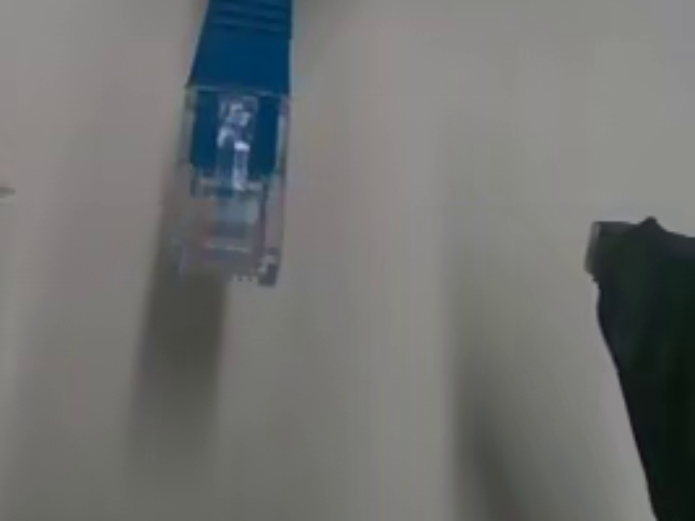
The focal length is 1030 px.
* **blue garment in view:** false
